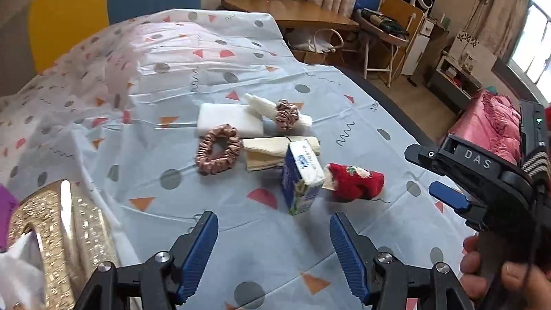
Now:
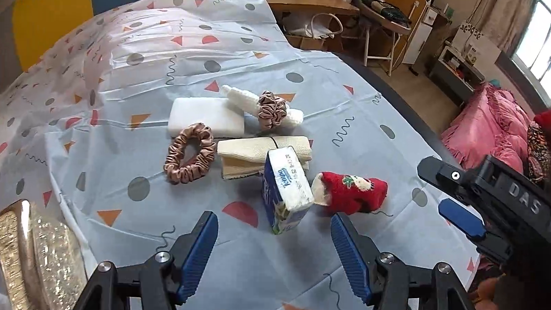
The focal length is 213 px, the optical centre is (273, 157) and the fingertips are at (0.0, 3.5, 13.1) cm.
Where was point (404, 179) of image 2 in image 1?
[399, 174]
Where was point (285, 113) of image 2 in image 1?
[298, 117]
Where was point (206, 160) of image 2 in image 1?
[233, 154]
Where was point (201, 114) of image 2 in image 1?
[225, 117]
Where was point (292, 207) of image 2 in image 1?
[310, 182]
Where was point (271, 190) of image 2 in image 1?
[292, 173]
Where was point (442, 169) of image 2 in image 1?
[421, 151]
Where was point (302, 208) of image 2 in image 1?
[317, 184]
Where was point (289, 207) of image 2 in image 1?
[307, 182]
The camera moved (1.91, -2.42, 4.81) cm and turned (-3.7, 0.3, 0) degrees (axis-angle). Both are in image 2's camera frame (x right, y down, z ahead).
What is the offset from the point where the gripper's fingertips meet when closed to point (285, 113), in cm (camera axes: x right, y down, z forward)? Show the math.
Match in image 1: (298, 117)
Lens distortion: small
With the camera's turn undone = (298, 117) rotated by (3.7, -0.3, 0) degrees = (297, 103)
Shift in x = 297 - 285 = 12 px
Pixels from centre = 297 - 273 = 24 px
Depth = (focal length * move right - pixels from centre * move ahead) / shift = (213 * 1.91 - 24 * 4.81) / 12 = (406.83 - 115.44) / 12 = 291.39 / 12 = 24.3 cm
Right of the camera = (x - centre x) * depth / focal length = (285 - 273) * 24.3 / 213 = 1.4 cm
Down from the camera = (y - centre y) * depth / focal length = (113 - 157) * 24.3 / 213 = -5.0 cm
From the fingertips = (right, down, depth) - fingertips = (1.4, -5.0, 24.3) - (0.0, 3.5, 13.1) = (1.4, -8.5, 11.2) cm
If I closed now, would that point be between the fingertips? no
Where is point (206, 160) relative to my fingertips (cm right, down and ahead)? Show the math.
Match in image 1: (233, 154)
Lens distortion: small
With the camera's turn undone = (233, 154) rotated by (3.7, -0.3, 0) degrees = (232, 140)
Shift in x = 232 - 206 = 26 px
Pixels from centre = 232 - 273 = -41 px
Depth = (focal length * move right - pixels from centre * move ahead) / shift = (213 * 1.91 - (-41) * 4.81) / 26 = (406.83 - (-197.21)) / 26 = 604.04 / 26 = 23.2 cm
Right of the camera ≈ -7.5 cm
Down from the camera ≈ 0.3 cm
From the fingertips = (right, down, depth) - fingertips = (-7.5, 0.3, 23.2) - (0.0, 3.5, 13.1) = (-7.5, -3.2, 10.1) cm
If I closed now, would that point be between the fingertips? no
